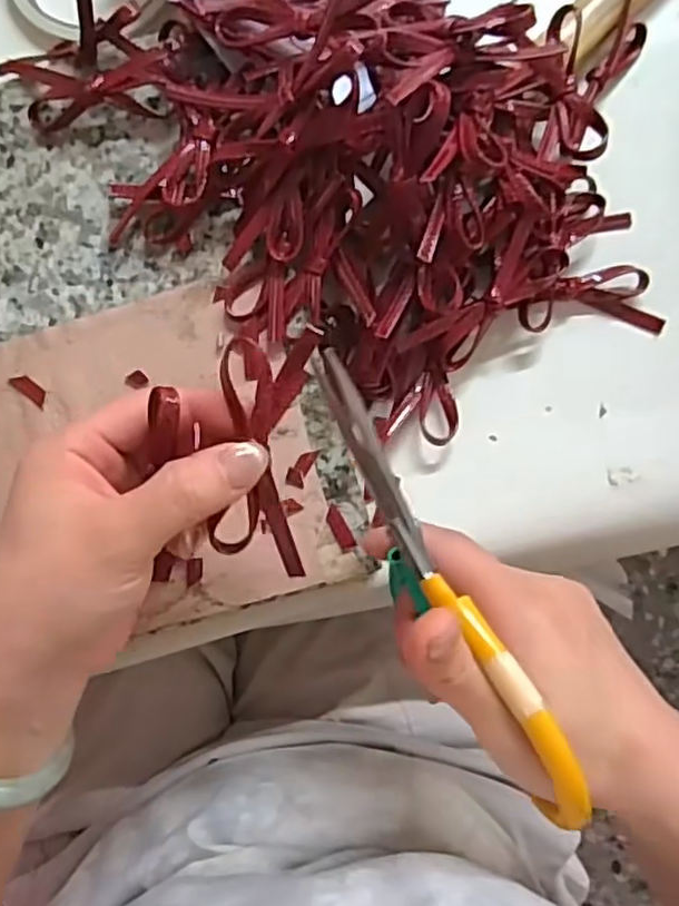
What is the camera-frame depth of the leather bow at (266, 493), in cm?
27.4
